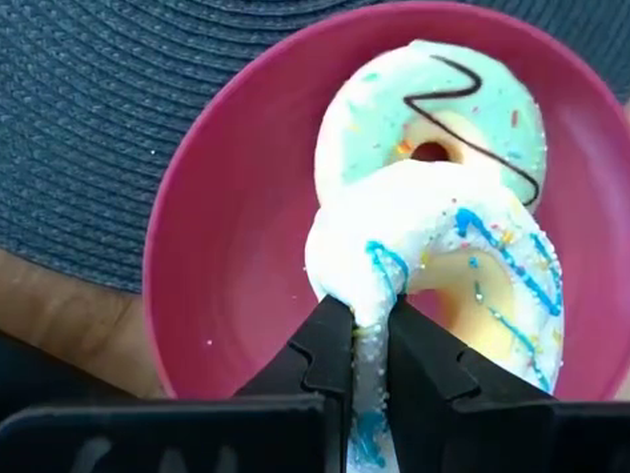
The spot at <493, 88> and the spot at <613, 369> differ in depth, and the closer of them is the spot at <493, 88>.
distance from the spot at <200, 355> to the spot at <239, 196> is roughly 6 cm
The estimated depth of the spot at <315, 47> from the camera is 15 cm.
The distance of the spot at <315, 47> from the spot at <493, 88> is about 6 cm.
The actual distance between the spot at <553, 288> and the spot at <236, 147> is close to 11 cm.
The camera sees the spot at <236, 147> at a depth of 16 cm.
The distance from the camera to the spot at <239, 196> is 16 cm.
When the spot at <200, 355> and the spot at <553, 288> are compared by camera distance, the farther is the spot at <200, 355>.
